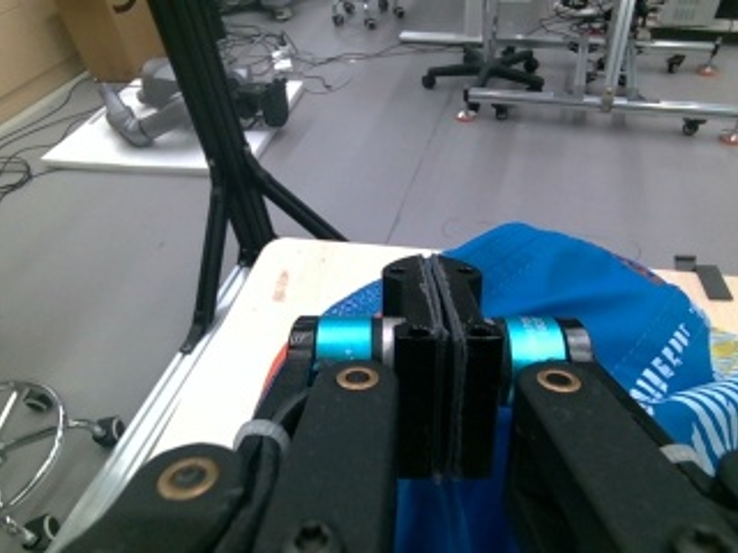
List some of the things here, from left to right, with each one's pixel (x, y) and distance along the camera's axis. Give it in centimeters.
- white board: [95, 146]; 195.3 cm
- cardboard box: [114, 40]; 226.2 cm
- black tripod stand: [190, 31]; 98.2 cm
- black office chair: [483, 63]; 206.7 cm

